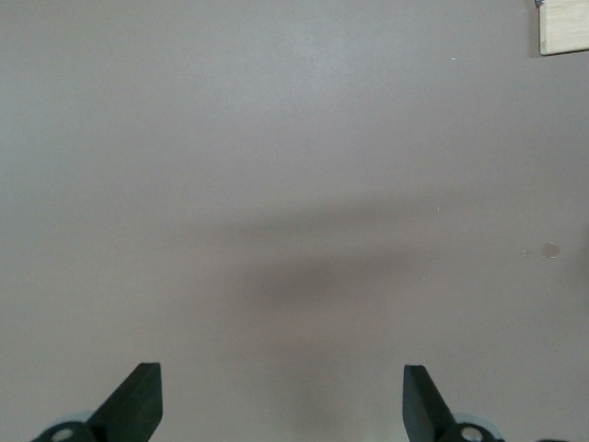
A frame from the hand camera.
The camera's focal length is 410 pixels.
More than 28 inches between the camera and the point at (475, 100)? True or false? false
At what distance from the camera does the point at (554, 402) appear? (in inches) ~25 inches
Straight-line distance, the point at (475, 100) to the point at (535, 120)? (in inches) ~3 inches
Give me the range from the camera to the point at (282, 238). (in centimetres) ~60 centimetres
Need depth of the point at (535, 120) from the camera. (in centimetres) ~54 centimetres
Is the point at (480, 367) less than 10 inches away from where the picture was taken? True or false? false
